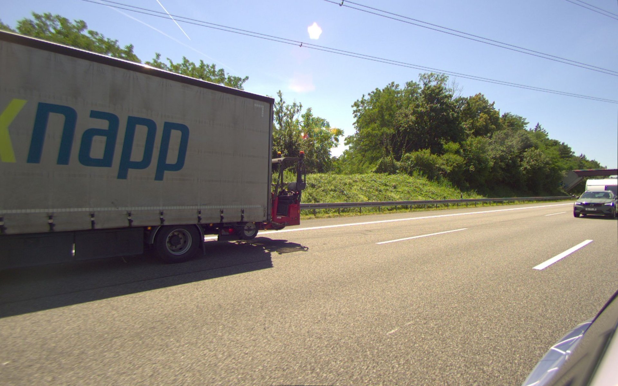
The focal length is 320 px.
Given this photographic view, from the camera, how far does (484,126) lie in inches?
2152

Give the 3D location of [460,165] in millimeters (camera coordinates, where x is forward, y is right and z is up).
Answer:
(39541, 19199, 2797)

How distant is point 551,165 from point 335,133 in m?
53.4

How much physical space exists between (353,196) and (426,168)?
61.7 ft

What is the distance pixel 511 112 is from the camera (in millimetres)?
72244

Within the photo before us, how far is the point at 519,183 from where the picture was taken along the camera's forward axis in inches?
2222

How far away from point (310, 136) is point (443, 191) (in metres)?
15.6

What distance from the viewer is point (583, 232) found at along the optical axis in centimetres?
1120

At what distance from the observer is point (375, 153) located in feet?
205

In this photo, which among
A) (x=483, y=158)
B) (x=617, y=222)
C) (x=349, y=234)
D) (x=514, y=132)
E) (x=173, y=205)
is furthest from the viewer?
(x=514, y=132)

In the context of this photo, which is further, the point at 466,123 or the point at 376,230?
the point at 466,123

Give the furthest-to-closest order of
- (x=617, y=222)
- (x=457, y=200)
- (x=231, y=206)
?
1. (x=457, y=200)
2. (x=617, y=222)
3. (x=231, y=206)

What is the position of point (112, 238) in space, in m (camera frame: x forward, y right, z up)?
(5.93, -3.57, -0.88)

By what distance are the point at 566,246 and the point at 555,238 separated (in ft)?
5.66

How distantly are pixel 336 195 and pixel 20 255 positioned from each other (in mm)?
19792

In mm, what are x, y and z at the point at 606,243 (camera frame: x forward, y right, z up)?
(8916, 8408, -1465)

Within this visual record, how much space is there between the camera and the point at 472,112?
5085 cm

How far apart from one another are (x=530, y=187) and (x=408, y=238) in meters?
58.6

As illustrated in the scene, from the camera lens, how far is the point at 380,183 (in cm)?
2982

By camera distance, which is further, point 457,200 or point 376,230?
point 457,200

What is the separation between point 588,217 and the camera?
1759cm

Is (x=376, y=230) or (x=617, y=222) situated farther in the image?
(x=617, y=222)

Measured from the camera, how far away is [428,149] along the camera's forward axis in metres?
40.5
